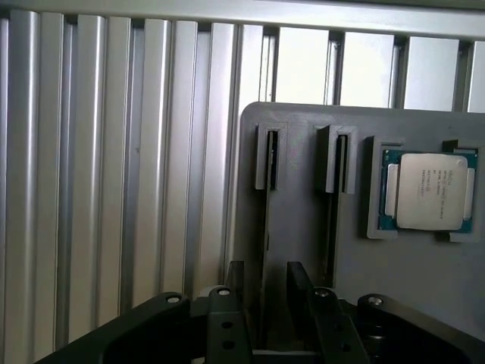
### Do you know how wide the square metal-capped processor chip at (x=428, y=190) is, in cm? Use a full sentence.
The real width of the square metal-capped processor chip at (x=428, y=190) is roughly 3.9 cm.

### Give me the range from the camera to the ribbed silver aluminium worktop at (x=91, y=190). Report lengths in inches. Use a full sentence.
The ribbed silver aluminium worktop at (x=91, y=190) has a depth from the camera of 7.2 in.

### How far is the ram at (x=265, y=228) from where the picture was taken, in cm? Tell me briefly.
The ram at (x=265, y=228) is at a depth of 17.0 cm.

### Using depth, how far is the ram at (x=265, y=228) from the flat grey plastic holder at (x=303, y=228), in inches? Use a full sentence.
The real-world distance between the ram at (x=265, y=228) and the flat grey plastic holder at (x=303, y=228) is approximately 1.0 in.

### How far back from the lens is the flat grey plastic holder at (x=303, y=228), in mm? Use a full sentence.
The range from the camera to the flat grey plastic holder at (x=303, y=228) is 177 mm.

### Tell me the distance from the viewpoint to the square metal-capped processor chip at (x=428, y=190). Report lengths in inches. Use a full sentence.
The range from the camera to the square metal-capped processor chip at (x=428, y=190) is 6.4 in.

